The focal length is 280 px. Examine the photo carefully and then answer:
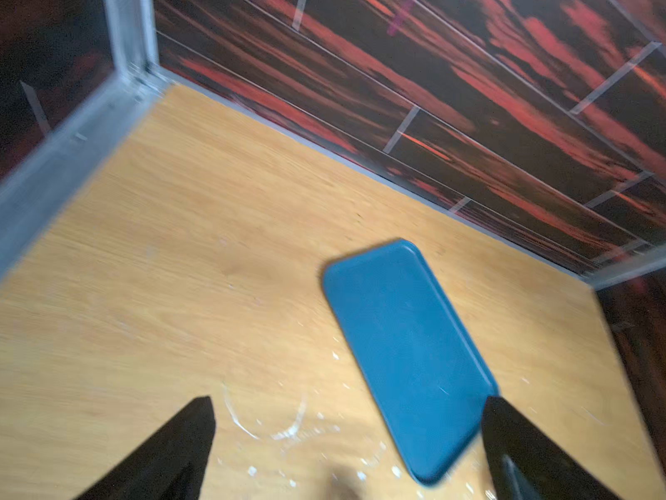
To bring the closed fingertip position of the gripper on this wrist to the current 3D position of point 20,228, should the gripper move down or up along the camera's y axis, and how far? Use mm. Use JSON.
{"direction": "up", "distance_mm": 73}

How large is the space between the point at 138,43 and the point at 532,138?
68.9 centimetres

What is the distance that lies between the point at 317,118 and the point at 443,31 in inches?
9.41

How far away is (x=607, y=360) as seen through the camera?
2.143 ft

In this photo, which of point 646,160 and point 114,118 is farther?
point 646,160

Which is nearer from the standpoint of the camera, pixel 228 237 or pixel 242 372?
pixel 242 372

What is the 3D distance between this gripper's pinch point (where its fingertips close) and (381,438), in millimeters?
324

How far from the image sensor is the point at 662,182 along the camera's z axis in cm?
54.8

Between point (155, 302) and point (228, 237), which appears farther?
point (228, 237)

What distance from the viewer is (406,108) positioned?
0.497 metres

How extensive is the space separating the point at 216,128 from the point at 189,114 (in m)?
0.046

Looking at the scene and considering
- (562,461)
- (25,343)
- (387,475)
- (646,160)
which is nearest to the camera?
(562,461)

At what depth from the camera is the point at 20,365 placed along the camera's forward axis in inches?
10.39

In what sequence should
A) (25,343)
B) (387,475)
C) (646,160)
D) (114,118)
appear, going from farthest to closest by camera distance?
(646,160), (114,118), (387,475), (25,343)

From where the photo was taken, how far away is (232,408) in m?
0.311

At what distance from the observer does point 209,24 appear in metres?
0.440

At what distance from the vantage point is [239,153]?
485mm

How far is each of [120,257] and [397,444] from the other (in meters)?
0.403

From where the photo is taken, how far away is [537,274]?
701 mm

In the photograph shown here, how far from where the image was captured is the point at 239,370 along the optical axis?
0.331 metres

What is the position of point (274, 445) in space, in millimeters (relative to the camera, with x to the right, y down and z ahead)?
(-64, 203, 311)

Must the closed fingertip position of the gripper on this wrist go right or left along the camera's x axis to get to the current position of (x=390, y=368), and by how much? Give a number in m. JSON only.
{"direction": "right", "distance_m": 0.082}

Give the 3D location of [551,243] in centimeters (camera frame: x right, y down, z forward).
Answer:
(58.3, -1.7, 72.3)

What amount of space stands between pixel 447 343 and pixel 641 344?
581 mm

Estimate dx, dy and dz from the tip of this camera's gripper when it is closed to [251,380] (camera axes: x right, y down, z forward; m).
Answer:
(-0.098, 0.092, 0.237)

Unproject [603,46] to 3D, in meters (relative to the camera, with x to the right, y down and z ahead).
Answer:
(0.388, -0.274, 0.389)

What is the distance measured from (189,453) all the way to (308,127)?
1.788ft
